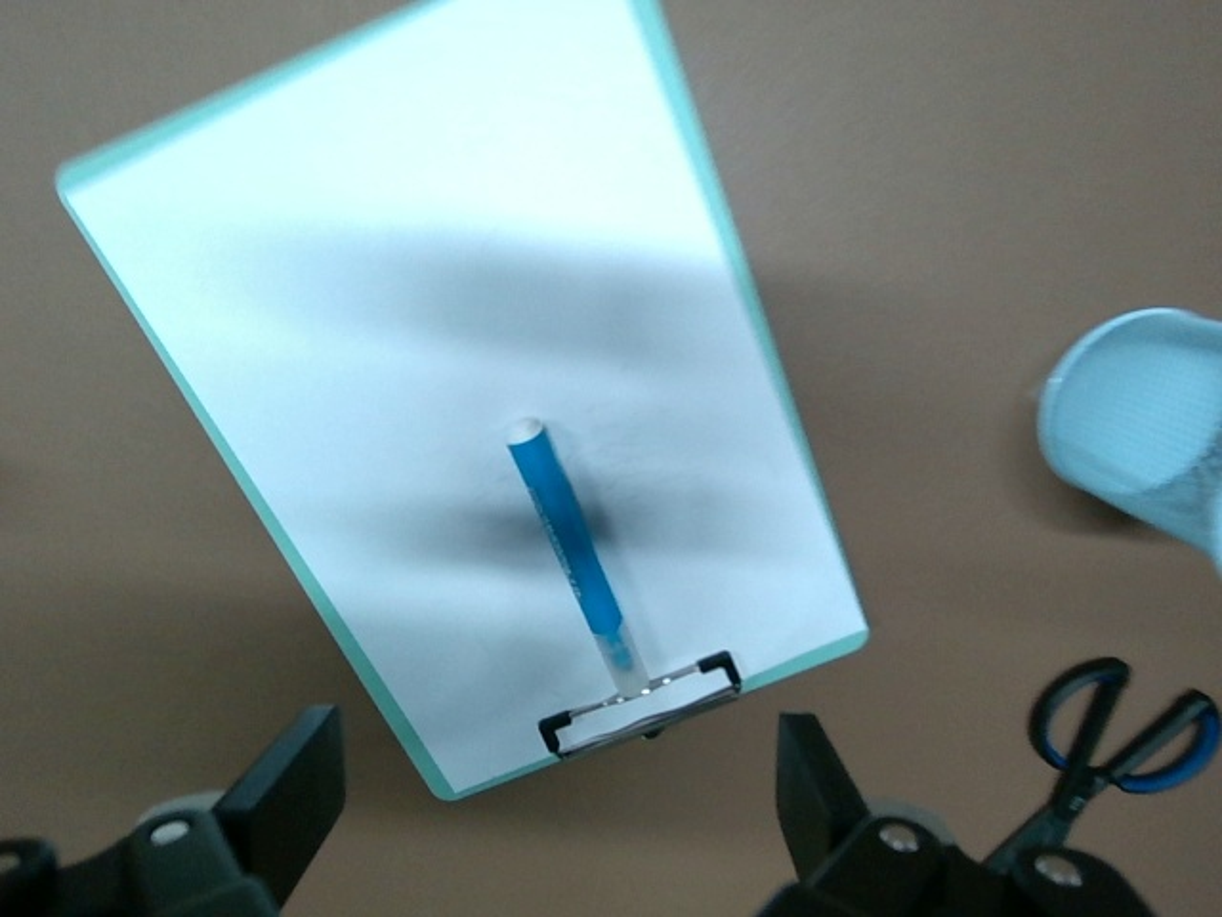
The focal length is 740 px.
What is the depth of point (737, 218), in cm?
28.2
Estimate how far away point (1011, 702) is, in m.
0.361
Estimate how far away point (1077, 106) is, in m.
0.275
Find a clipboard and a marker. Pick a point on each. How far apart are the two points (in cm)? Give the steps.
Clipboard: pixel (447, 228), depth ≈ 27.6 cm
Marker: pixel (558, 507), depth ≈ 30.2 cm
Gap across the image ≈ 11.3 cm
Depth gap = 30.2 − 27.6 = 2.6 cm
Straight-line distance = √(gap across the image² + depth gap²) = √(11.3² + 2.6²) = 11.6 cm
